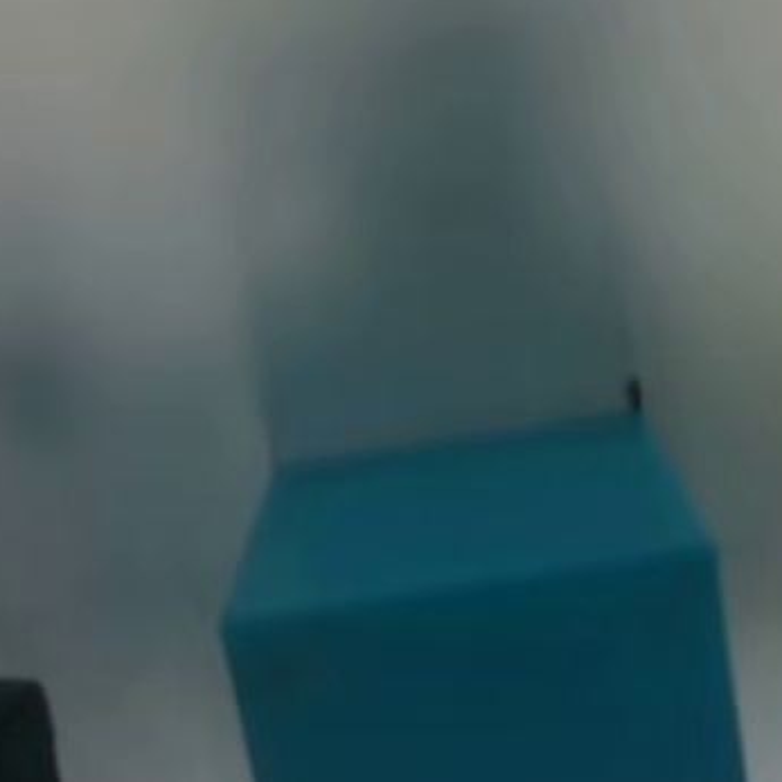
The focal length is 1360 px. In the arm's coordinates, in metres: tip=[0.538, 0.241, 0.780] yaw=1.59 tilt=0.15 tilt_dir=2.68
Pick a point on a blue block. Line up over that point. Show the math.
Blue block: at (476, 629)
Going straight down, the gripper lands at: (575, 722)
Gap right in the image ≈ -0.009 m
Gap up in the image ≈ 0.014 m
Image right, in the arm's axes = (cos(yaw), sin(yaw)) = (cos(1.59), sin(1.59)) = (-0.019, 1.000)
Image up, in the arm's axes = (-sin(yaw), cos(yaw)) = (-1.000, -0.019)
Move = gap right × image right + gap up × image up = -0.009 × (-0.019, 1.000) + 0.014 × (-1.000, -0.019) = (-0.014, -0.009) m
Goal = tip + move = (0.538, 0.241) + (-0.014, -0.009) = (0.524, 0.232) m
Length of the move = √((-0.014)² + (-0.009)²) = 0.017 m
Lined up already (within 0.02 m)? 0.017 < 0.02, so yes
